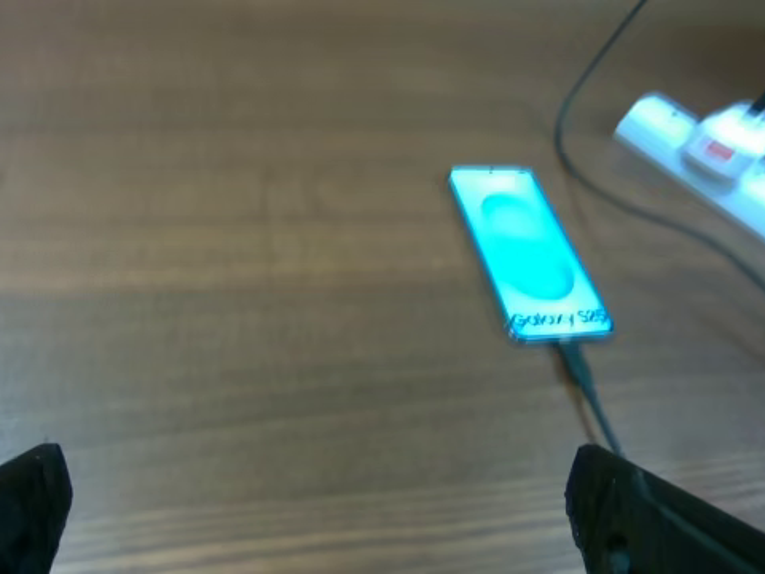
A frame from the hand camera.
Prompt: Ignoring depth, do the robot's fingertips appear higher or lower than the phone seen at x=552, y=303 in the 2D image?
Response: In the 2D image, the robot's fingertips appear lower than the phone seen at x=552, y=303.

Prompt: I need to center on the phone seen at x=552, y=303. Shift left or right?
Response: Right, as far as I can tell.

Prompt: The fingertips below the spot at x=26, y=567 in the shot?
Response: No.

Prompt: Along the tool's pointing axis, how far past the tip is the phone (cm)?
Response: Still 21.0 cm.

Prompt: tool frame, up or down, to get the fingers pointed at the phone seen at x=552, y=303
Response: You'd move down.

